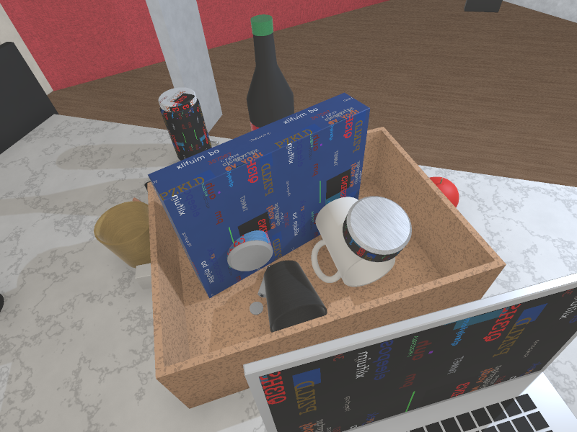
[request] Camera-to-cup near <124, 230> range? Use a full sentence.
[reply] The range from the camera to the cup near <124, 230> is 581 millimeters.
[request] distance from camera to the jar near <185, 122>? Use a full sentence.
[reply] The jar near <185, 122> sits 666 millimeters from the camera.
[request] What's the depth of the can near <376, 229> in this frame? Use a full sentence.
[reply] Relative to the camera, the can near <376, 229> sits at a depth of 436 millimeters.
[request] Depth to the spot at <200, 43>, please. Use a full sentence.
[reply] The spot at <200, 43> has a depth from the camera of 1705 millimeters.
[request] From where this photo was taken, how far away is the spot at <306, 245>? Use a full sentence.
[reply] By my estimate, the spot at <306, 245> is 578 millimeters from the camera.
